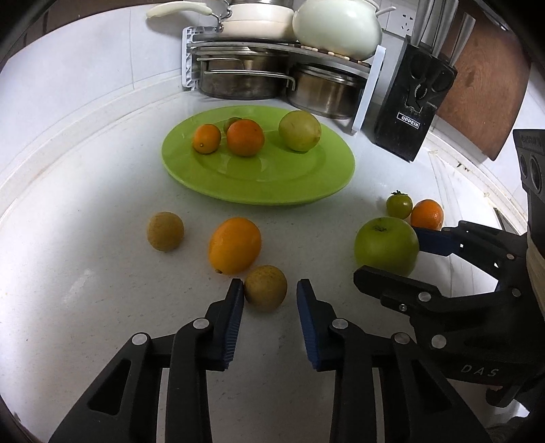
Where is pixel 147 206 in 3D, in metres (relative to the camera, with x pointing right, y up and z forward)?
(-0.111, 0.022, 0.167)

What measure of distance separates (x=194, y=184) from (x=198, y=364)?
0.452 feet

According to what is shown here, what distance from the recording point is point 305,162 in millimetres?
224

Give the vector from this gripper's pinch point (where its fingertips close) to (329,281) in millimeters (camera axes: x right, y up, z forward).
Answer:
(43, -2, 14)

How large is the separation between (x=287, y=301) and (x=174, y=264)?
0.271 feet

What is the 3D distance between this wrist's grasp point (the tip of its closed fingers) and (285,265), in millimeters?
23

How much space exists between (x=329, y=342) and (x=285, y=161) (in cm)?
19.2

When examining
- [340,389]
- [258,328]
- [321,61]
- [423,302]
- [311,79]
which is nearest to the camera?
[340,389]

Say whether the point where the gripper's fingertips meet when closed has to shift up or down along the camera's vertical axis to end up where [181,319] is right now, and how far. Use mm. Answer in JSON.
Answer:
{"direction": "down", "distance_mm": 21}

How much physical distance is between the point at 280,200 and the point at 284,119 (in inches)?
4.61

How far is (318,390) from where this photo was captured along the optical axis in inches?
3.79

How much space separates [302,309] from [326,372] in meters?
0.051

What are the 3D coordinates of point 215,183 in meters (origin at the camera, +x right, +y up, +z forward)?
(-0.046, 0.039, 0.169)

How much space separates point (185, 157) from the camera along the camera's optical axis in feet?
0.628

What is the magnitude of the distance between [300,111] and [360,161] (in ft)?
0.360

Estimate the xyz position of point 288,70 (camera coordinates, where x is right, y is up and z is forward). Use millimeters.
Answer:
(38, 331, 338)

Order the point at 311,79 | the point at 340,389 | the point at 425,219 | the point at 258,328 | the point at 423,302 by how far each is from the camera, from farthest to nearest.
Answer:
1. the point at 311,79
2. the point at 425,219
3. the point at 258,328
4. the point at 423,302
5. the point at 340,389

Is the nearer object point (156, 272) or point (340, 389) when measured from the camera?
point (340, 389)

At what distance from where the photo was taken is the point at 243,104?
0.352 m

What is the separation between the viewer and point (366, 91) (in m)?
0.239

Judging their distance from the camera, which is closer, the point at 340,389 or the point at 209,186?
the point at 340,389

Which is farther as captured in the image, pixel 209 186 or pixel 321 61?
pixel 321 61

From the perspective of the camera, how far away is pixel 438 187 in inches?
10.65

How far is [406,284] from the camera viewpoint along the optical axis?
88 mm

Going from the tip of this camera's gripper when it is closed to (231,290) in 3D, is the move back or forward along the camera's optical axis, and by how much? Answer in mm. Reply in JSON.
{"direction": "back", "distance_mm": 26}

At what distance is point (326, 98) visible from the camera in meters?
0.323

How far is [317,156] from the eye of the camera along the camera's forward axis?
0.233m
